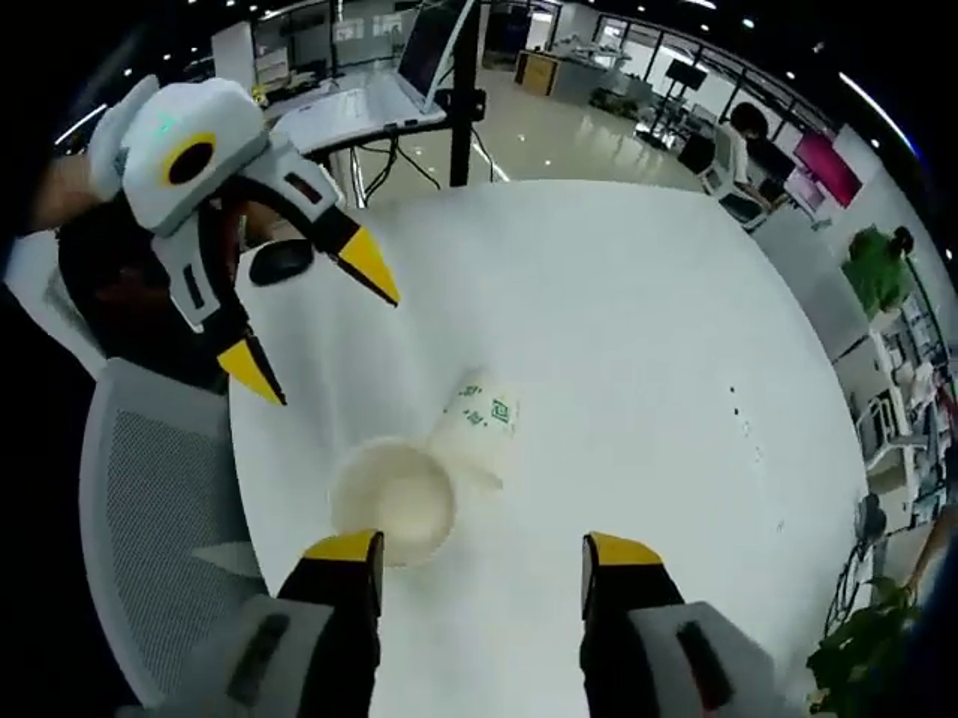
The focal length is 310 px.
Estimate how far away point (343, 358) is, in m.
0.307
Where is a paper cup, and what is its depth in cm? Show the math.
Pixel: (473, 434)
Edge pixels: (447, 407), (512, 446)
Size in pixels = sqrt((512 - 447)^2 + (446 - 407)^2) = 76 px
Physical size ≈ 5.8 cm
Distance from the camera = focal length * physical size / size in pixels = 310 * 5.8 / 76 = 23.7 cm
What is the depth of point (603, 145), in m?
2.297
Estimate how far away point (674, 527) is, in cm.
26.4
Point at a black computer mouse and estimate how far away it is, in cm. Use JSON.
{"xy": [280, 261], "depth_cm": 33.3}
